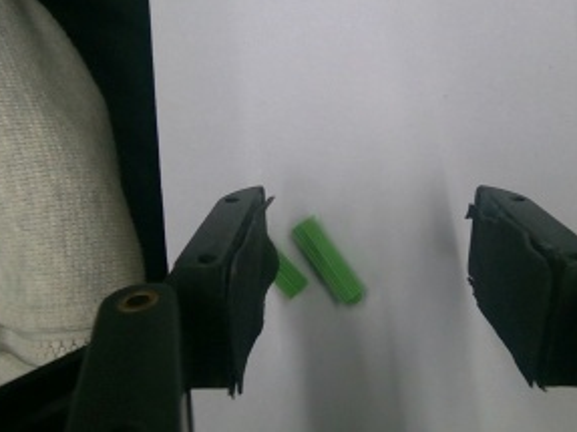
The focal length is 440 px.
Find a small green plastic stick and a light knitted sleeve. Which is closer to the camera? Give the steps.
Small green plastic stick: pixel (312, 240), depth ≈ 11.6 cm
Light knitted sleeve: pixel (23, 248), depth ≈ 14.3 cm
Depths: 11.6 < 14.3
Closer: small green plastic stick
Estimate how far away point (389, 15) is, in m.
0.124
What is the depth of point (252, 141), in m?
0.125
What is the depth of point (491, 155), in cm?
11.8
